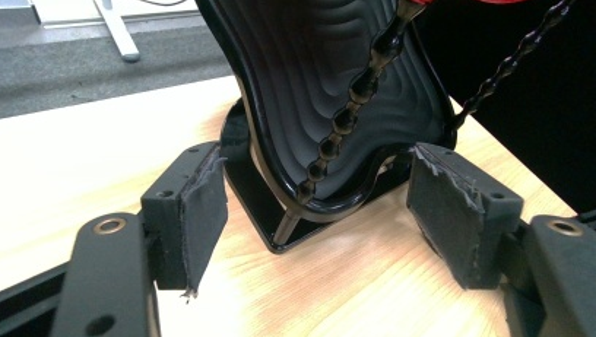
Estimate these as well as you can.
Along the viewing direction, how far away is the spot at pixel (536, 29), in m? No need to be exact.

0.30 metres.

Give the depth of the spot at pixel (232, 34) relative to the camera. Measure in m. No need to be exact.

0.28 metres.

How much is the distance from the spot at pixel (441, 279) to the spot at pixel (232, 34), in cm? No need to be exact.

37 centimetres.

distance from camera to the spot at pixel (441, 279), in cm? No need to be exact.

40 centimetres.

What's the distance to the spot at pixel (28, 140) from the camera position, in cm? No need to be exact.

35 centimetres.

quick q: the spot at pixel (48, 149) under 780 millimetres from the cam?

Yes.

